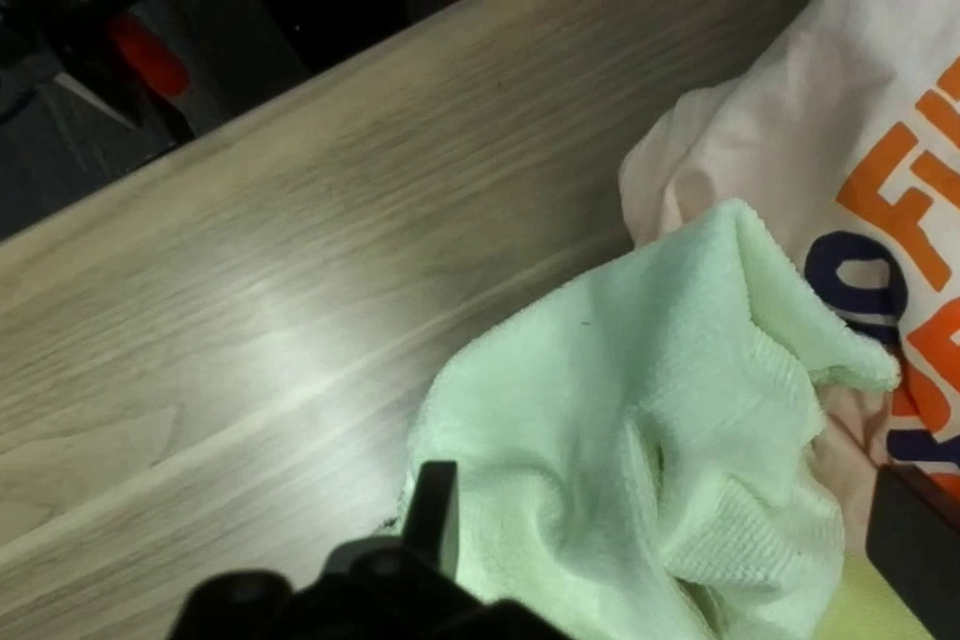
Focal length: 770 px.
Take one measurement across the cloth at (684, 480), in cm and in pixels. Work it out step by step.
Physical size: about 13.7 cm
Edges: (522, 310), (817, 619)
Apparent size = sqrt((817 - 522)^2 + (619 - 310)^2) = 427 px
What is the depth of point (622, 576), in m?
0.225
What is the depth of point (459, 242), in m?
0.307
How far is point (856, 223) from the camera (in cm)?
22.9
